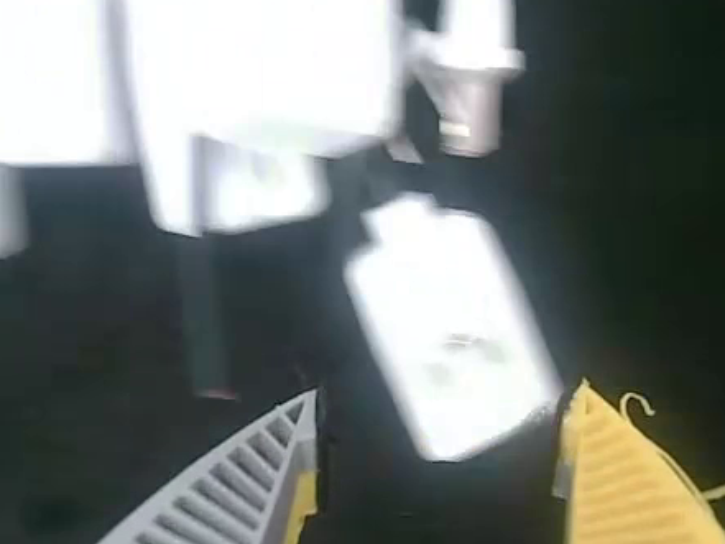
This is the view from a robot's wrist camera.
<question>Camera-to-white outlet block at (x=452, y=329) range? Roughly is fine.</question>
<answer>~157 millimeters</answer>
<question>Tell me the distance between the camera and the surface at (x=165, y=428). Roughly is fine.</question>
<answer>~173 millimeters</answer>
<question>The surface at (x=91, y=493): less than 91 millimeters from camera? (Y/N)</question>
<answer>N</answer>
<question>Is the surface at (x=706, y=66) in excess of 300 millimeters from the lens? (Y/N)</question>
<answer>N</answer>
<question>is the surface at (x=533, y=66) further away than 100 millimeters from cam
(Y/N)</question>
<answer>Y</answer>
